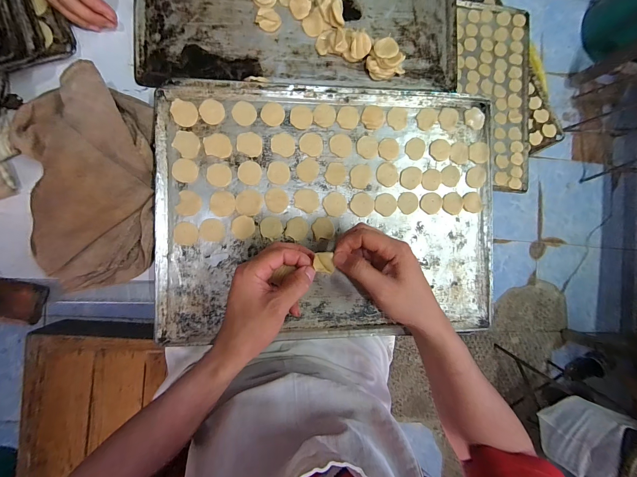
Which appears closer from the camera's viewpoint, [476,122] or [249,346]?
[249,346]

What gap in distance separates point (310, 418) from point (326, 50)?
492 millimetres

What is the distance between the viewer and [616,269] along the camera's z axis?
135.4 cm

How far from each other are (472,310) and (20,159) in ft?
2.122

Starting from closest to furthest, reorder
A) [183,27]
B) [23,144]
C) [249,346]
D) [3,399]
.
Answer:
1. [249,346]
2. [23,144]
3. [183,27]
4. [3,399]

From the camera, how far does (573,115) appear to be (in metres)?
1.365

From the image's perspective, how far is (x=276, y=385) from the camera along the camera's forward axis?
0.355m

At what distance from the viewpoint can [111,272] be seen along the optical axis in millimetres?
357

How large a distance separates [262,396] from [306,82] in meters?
0.423

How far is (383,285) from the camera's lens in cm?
29.0

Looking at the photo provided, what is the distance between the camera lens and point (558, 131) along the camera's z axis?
2.329 ft

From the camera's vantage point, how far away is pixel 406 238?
15.58 inches

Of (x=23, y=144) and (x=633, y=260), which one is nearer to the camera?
(x=23, y=144)

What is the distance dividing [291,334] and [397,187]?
24.8 centimetres

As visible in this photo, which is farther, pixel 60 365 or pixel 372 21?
pixel 60 365

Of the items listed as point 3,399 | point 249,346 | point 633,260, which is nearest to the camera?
point 249,346

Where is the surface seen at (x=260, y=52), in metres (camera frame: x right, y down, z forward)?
(-0.082, -0.264, 0.397)

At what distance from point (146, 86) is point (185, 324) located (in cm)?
32.4

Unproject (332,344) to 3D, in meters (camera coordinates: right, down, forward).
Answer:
(0.026, 0.193, 0.508)

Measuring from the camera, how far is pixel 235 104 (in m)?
0.369

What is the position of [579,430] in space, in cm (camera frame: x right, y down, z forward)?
(81.4, 60.2, 87.5)

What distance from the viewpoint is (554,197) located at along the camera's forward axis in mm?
1311

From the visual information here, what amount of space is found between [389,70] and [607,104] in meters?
1.565
